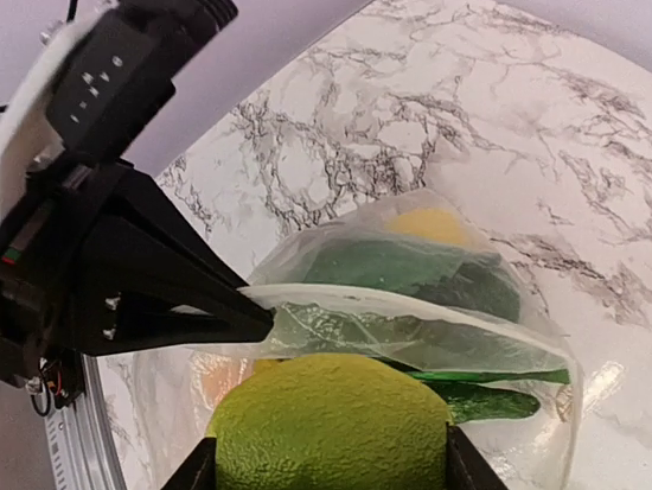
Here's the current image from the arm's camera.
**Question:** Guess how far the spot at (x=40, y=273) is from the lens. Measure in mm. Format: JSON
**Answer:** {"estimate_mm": 95}

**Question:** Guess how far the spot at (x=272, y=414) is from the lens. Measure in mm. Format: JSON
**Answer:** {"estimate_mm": 78}

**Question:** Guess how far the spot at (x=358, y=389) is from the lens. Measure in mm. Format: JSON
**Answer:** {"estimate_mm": 82}

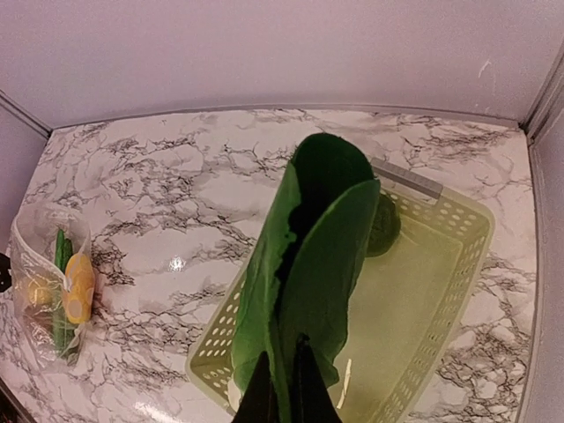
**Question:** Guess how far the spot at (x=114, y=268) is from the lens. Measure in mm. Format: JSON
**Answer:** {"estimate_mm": 457}

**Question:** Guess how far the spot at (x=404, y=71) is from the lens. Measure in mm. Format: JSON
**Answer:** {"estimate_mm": 358}

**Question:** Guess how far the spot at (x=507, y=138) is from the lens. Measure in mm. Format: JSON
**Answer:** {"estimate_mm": 339}

